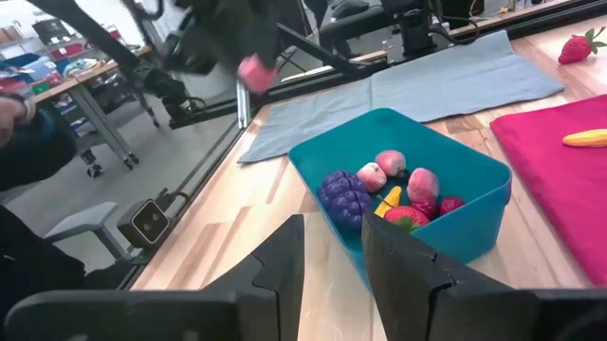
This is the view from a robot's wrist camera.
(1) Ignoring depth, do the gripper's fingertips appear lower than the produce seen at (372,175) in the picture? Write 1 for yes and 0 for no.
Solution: 1
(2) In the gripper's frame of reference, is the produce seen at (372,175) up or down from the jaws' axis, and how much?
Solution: 5.9 cm down
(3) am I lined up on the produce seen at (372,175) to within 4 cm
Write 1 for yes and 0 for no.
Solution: 0
